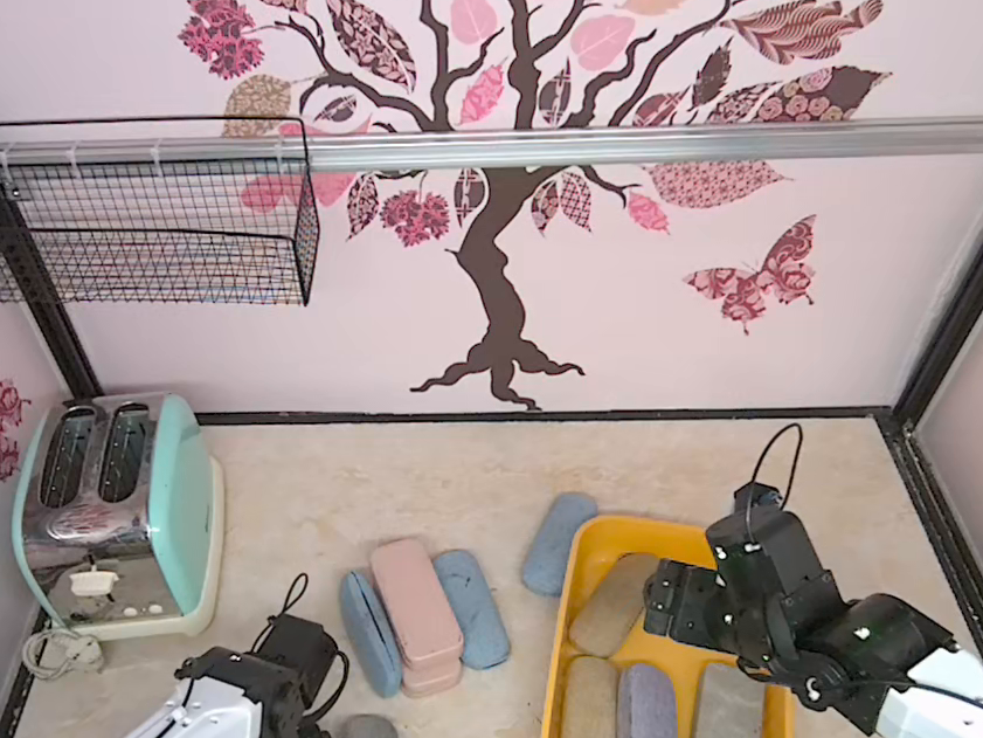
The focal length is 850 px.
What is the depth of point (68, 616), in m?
0.953
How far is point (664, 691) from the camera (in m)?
0.918
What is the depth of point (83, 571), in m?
0.903
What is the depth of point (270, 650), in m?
0.722
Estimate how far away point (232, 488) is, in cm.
116.0
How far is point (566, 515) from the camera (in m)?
1.089
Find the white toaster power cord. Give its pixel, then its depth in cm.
(49, 654), 99.0 cm
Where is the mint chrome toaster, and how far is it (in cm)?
(117, 502), 89.6 cm
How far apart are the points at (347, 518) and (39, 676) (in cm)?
40.6
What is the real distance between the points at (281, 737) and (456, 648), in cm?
31.1
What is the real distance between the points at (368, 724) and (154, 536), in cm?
30.2
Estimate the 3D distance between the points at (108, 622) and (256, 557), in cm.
18.8
